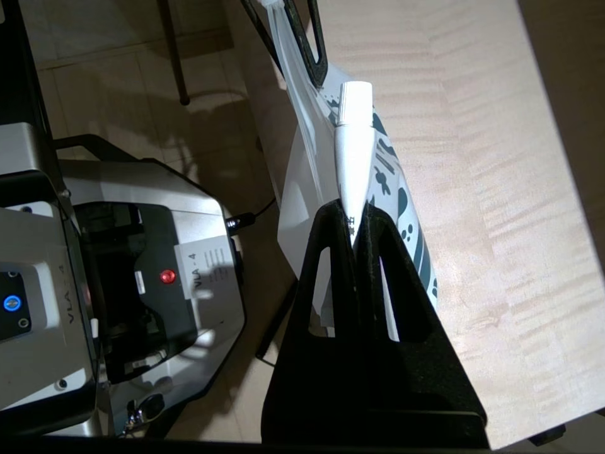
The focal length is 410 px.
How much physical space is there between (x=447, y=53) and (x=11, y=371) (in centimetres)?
39.2

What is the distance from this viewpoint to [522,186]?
0.963 ft

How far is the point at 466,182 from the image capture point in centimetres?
28.9

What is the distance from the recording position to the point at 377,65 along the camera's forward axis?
290 mm

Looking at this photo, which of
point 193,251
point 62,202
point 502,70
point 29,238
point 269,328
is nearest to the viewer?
point 502,70

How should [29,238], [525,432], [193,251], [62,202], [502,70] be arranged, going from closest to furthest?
[525,432] < [502,70] < [29,238] < [62,202] < [193,251]

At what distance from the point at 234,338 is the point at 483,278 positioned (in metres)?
0.564

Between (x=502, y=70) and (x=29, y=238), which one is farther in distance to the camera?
(x=29, y=238)

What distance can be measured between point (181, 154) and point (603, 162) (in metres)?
0.921

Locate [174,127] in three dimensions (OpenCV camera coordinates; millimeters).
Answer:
(-323, -254, 1042)

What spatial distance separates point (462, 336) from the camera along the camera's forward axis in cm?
27.8

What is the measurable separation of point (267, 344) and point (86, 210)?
0.514 metres

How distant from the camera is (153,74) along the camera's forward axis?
1.049 metres

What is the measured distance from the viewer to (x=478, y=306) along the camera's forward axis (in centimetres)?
28.1

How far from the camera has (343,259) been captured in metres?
0.101

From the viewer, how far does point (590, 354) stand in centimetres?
28.7

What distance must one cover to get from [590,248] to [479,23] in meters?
0.190

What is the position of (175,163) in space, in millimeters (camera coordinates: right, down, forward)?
(-318, -160, 1037)

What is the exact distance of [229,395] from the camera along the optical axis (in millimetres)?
1001

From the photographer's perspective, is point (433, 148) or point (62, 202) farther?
point (62, 202)

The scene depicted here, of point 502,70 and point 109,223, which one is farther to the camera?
point 109,223

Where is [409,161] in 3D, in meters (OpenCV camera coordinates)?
(0.077, -0.047, 0.286)

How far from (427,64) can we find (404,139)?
6.1cm
